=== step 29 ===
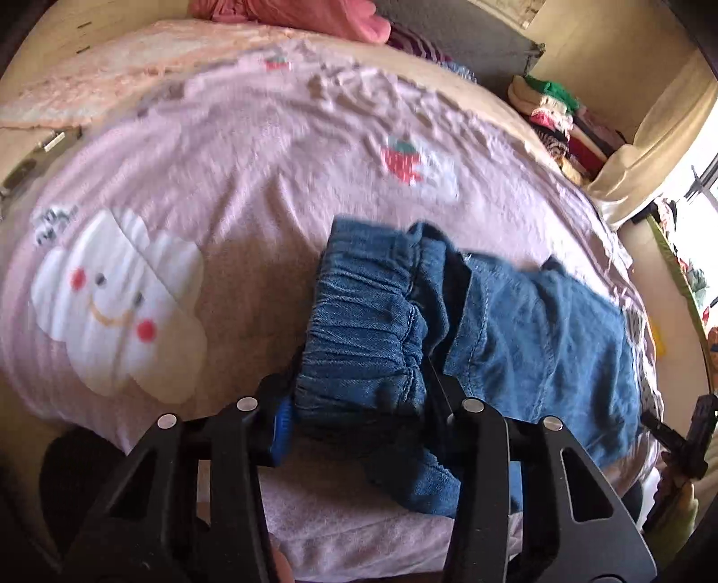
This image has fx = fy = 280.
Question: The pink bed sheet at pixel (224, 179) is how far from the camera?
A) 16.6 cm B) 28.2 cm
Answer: A)

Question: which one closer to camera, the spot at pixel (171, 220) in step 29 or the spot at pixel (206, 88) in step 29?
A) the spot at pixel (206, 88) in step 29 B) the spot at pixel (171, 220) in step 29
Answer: B)

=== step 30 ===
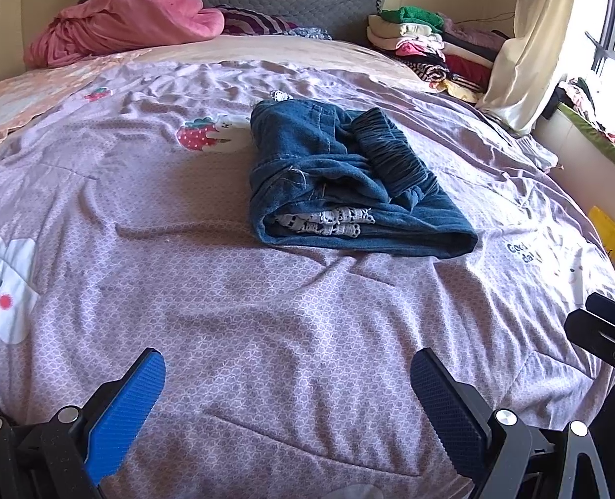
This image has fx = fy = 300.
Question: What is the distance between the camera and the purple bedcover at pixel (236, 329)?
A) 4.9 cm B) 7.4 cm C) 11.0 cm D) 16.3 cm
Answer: D)

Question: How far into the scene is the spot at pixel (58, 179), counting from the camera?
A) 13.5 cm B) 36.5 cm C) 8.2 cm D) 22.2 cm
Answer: D)

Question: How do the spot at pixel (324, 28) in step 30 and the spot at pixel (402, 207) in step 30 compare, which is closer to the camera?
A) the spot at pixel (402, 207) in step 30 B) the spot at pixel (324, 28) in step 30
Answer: A)

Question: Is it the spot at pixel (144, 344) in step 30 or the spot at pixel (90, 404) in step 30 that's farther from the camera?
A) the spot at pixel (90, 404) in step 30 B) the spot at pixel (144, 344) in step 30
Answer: B)

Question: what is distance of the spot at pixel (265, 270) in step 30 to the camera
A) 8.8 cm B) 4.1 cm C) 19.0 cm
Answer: C)

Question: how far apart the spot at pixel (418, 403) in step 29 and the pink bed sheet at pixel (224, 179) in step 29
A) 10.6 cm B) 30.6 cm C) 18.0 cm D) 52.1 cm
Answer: C)

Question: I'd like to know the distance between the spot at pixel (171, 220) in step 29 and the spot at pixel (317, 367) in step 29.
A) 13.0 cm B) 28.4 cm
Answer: A)

